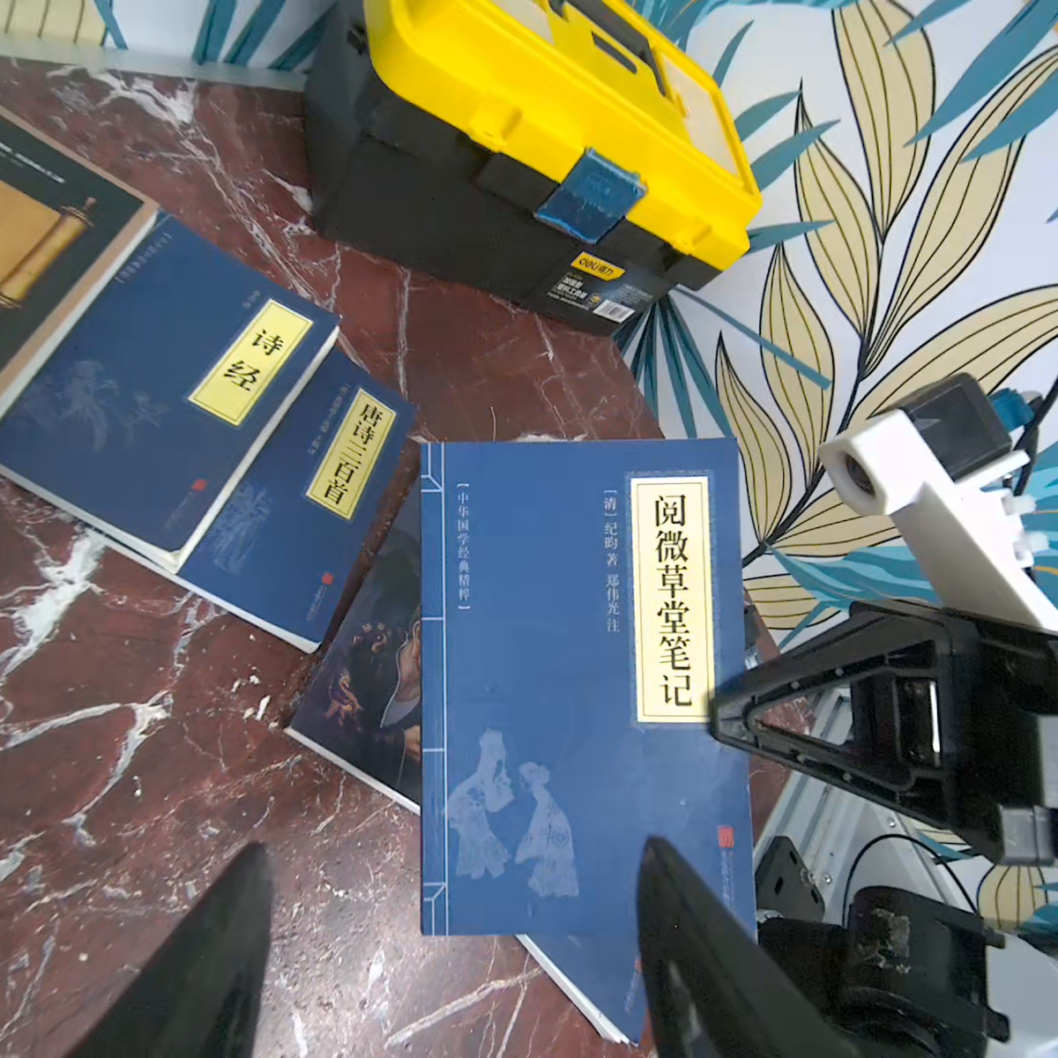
**To give the blue book near column 581, row 604 more sideways clearance from the navy book near column 275, row 556, which way should the blue book near column 581, row 604 be slid in the image, right or left?**
right

**If tape were laid horizontally from the left edge of the picture, which would it reach using less tape, the blue book near column 581, row 604 or the navy book near column 275, row 556?**
the navy book

